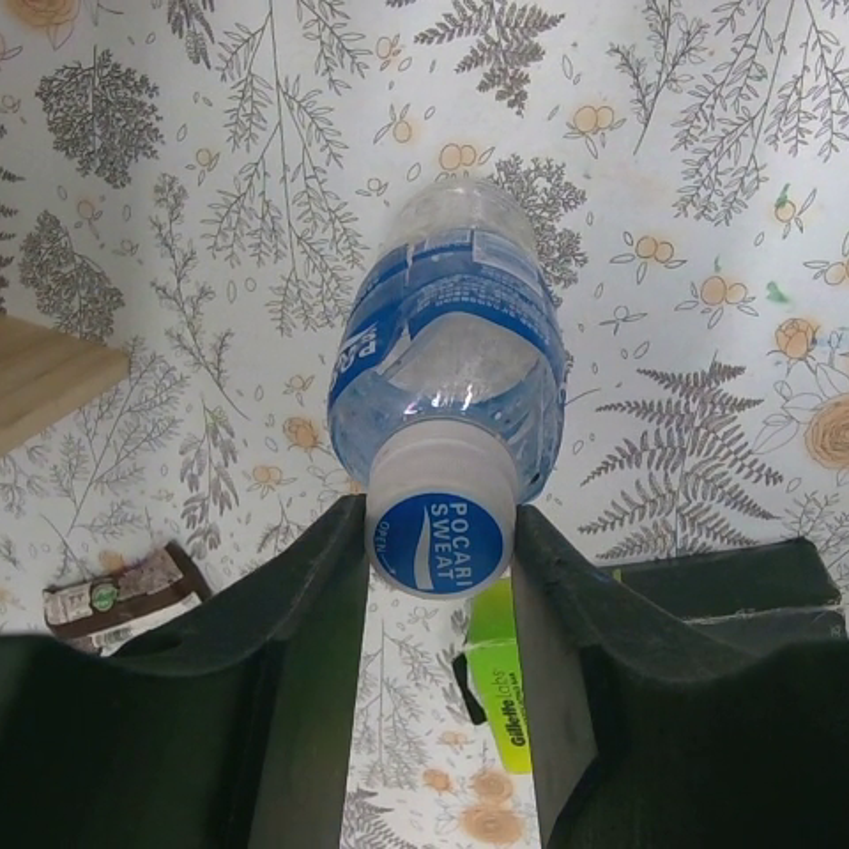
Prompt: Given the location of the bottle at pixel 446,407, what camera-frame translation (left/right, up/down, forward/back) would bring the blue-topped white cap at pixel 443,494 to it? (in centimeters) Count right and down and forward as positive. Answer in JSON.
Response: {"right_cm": 0.1, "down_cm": -1.7, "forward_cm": 2.1}

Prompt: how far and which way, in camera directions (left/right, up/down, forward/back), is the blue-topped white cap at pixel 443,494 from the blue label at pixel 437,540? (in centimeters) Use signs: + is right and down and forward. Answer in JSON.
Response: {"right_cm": 0.1, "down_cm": -0.9, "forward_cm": -0.5}

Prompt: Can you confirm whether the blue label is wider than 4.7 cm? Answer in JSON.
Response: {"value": false}

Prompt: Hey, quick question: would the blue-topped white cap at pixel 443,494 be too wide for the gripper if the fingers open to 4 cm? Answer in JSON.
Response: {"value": false}

